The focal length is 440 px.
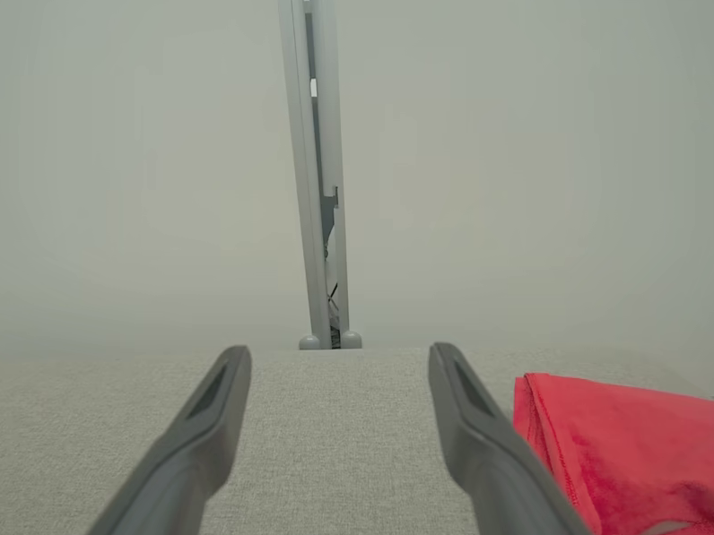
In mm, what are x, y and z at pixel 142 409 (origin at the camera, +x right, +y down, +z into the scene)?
(-198, 128, 384)

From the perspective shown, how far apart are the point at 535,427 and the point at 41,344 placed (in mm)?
874

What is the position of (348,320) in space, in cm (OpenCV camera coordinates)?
(-1.8, 9.4, 80.5)

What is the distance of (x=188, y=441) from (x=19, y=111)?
82.9 centimetres

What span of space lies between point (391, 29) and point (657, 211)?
19.58 inches

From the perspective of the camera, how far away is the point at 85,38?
0.657 metres

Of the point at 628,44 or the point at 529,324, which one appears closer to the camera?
the point at 628,44

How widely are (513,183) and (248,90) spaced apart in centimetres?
43.0

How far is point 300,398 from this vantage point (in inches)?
15.63

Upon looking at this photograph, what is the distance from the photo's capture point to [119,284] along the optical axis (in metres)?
0.763

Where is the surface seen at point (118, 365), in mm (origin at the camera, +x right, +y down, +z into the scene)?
(-274, 110, 484)

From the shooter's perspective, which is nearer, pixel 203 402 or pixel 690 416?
pixel 203 402

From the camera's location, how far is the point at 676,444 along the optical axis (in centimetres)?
25.2

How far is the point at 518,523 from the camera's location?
0.201 feet

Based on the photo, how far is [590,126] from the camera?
0.697 metres

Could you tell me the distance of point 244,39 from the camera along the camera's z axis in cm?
66.7

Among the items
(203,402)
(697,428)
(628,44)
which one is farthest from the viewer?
(628,44)

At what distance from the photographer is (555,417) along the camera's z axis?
0.296m

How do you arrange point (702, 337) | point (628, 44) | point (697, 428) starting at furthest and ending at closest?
point (702, 337) → point (628, 44) → point (697, 428)

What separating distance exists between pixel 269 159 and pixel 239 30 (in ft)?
0.589

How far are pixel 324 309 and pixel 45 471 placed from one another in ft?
1.712

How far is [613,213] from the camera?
73.1 centimetres

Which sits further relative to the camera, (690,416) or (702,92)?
(702,92)
